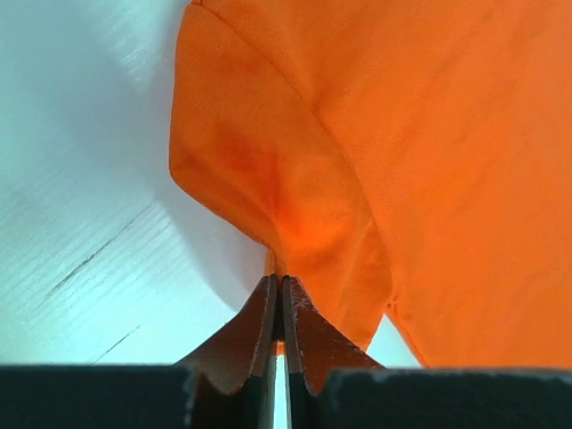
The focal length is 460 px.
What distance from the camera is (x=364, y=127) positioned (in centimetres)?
21.4

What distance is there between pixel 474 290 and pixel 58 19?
0.876 ft

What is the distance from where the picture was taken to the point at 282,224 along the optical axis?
199 millimetres

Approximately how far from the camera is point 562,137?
273 mm

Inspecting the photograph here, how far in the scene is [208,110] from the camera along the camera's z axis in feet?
0.592

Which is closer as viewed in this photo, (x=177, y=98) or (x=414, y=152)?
(x=177, y=98)

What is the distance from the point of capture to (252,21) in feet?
0.580

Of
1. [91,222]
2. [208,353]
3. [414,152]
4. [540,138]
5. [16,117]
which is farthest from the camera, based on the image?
[540,138]

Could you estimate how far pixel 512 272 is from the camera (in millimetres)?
300

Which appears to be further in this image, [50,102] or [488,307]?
[488,307]

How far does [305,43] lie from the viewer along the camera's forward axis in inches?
7.48

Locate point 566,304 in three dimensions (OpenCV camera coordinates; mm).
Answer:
(214, 69, 340)

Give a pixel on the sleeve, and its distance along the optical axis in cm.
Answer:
(259, 156), 19.1 cm

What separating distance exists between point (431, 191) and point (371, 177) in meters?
0.043

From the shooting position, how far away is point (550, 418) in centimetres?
3.1

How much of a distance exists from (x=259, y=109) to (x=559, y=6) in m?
0.174

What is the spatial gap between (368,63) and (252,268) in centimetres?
11.0

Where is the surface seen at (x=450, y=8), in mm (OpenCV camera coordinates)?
(76, -95, 212)
